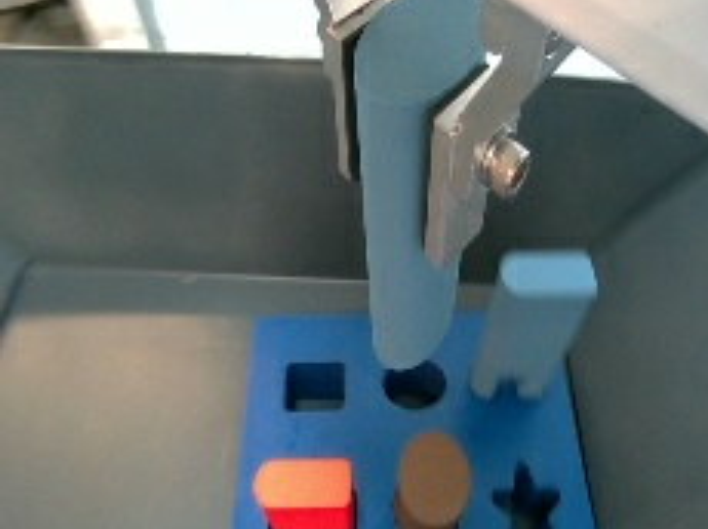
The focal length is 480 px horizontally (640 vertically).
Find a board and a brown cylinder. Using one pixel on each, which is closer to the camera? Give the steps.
Board: pixel (370, 435), depth ~ 32.8 cm
Brown cylinder: pixel (429, 487), depth ~ 26.4 cm
Compare the depths: 26.4 < 32.8
Closer: brown cylinder
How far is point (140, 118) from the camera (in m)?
0.358
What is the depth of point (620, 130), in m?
0.362
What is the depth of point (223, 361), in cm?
40.3
